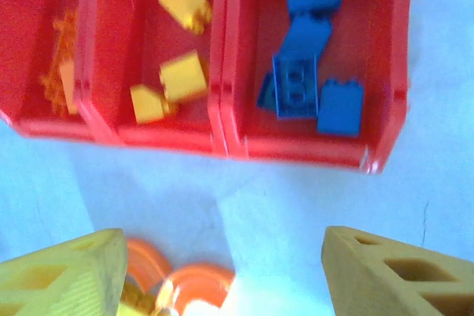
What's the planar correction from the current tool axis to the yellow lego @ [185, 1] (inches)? left 1.3 and up 2.1
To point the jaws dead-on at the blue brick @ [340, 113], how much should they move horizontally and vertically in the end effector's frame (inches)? right 3.7 and down 0.9
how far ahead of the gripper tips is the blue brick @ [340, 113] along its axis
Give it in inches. 6.1
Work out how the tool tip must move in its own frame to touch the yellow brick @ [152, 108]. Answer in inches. left 2.6, down 1.5 and forward 7.9
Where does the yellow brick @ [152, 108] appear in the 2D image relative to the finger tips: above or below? Above.
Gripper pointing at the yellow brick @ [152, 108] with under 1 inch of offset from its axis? No.
